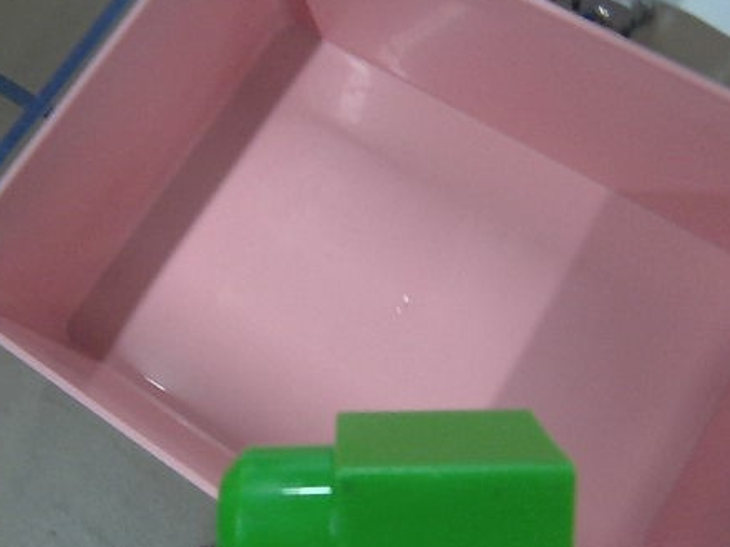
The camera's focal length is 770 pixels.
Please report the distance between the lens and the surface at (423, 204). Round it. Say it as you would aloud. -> Sixteen inches
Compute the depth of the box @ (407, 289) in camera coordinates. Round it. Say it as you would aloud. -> Sixteen inches
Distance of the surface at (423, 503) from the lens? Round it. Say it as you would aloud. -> Five inches
